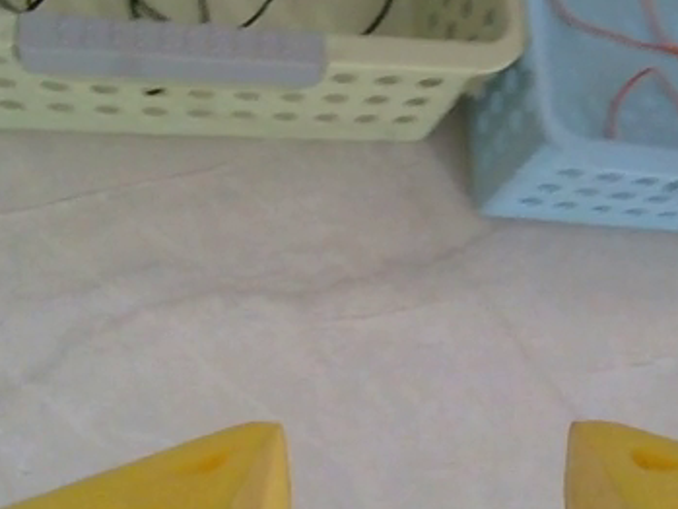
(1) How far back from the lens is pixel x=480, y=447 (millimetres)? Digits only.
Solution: 271
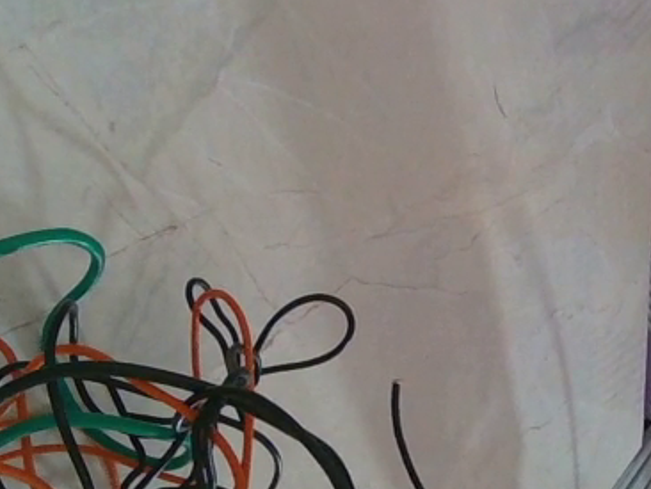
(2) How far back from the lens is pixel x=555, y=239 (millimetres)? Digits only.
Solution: 404
